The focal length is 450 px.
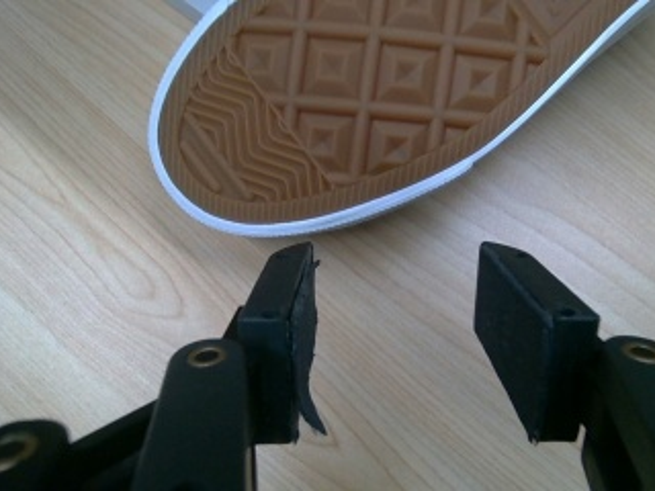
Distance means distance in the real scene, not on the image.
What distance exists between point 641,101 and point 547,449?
0.522 feet

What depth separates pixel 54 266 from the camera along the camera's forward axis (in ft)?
0.593

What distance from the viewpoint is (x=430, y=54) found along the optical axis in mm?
141

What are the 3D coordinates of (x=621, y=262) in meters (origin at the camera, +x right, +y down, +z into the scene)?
(0.121, 0.007, 0.174)

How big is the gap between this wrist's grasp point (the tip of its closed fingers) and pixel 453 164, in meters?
0.050

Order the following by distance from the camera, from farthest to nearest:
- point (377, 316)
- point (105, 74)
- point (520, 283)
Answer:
point (105, 74) > point (377, 316) > point (520, 283)

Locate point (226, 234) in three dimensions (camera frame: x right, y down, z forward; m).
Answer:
(-0.040, -0.005, 0.182)

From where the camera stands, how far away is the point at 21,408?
16.8 cm

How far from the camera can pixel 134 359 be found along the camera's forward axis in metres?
0.171

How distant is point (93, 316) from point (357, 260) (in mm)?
103

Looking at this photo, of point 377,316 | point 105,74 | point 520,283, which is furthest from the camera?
point 105,74

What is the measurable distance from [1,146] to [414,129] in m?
0.173

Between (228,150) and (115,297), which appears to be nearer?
(228,150)

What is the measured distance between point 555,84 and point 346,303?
0.106 m

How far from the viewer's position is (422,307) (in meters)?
0.172

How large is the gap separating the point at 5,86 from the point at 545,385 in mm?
238

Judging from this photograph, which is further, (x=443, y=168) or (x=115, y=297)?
(x=115, y=297)

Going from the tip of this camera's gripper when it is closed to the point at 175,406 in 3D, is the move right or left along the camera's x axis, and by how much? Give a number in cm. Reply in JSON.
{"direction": "left", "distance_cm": 3.7}

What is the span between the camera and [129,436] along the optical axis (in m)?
0.066

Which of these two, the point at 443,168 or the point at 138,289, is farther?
the point at 138,289

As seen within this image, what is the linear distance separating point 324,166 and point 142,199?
8.5 cm

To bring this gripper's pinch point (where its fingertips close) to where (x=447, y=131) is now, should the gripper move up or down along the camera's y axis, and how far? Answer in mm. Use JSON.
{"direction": "up", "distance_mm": 43}

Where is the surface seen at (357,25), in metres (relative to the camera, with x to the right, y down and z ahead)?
(0.010, -0.071, 0.142)

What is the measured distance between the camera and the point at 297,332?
80 millimetres

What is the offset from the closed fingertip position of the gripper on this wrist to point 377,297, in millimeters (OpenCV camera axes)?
(3, 14, 62)

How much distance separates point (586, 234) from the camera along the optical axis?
7.01 inches

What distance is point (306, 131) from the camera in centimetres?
14.7
